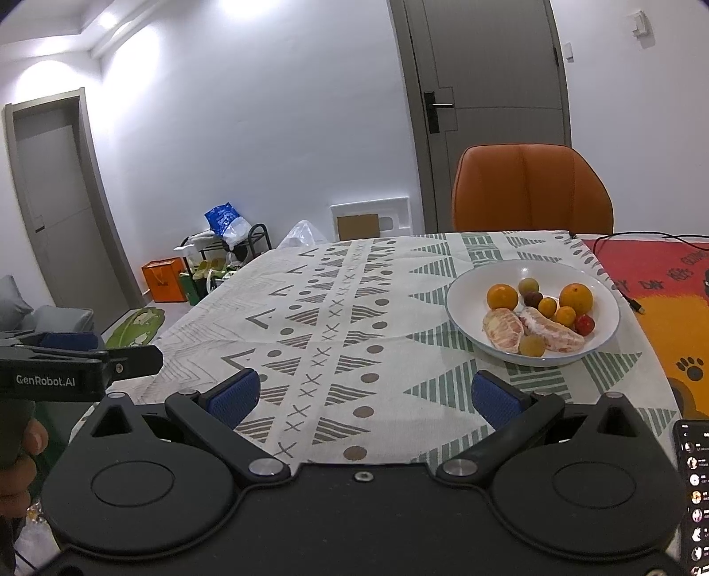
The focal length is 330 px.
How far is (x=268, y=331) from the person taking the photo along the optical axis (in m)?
0.438

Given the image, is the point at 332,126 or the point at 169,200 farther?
the point at 169,200

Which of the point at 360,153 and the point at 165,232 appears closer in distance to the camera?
the point at 360,153

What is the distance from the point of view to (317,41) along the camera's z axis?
143.5cm

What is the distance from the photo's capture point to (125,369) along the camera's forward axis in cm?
14.7

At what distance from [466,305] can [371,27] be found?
5.700 ft

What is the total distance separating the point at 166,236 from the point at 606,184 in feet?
9.394

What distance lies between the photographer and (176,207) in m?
2.108

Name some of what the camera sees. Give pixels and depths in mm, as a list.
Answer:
- red cherry-like fruit (584, 325): 298 mm
- dark plum (532, 299): 363 mm
- patterned tablecloth (336, 328): 421 mm

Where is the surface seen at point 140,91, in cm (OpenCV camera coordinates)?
(-165.4, -149.0, 168.2)

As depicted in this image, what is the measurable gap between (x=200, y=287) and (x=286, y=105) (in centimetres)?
135.0

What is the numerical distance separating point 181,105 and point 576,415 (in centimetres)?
245.9

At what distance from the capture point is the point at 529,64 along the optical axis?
1.281 m

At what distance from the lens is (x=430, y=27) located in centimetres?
130.0

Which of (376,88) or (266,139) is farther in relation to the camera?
(266,139)

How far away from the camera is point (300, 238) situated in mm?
1824

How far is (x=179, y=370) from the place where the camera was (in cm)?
38.2

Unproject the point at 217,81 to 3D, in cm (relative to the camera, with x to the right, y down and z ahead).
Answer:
(-92.2, -132.2, 161.8)
